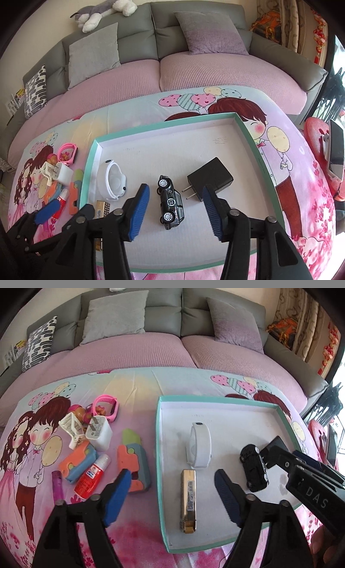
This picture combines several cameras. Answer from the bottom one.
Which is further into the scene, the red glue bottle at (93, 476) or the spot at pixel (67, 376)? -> The spot at pixel (67, 376), I'd say.
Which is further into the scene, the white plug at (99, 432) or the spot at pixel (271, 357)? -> The spot at pixel (271, 357), I'd say.
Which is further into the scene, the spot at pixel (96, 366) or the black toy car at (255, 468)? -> The spot at pixel (96, 366), I'd say.
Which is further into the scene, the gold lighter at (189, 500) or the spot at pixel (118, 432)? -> The spot at pixel (118, 432), I'd say.
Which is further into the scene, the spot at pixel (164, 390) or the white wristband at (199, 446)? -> The spot at pixel (164, 390), I'd say.
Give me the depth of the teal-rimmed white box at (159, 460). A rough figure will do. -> About 16 cm from the camera.
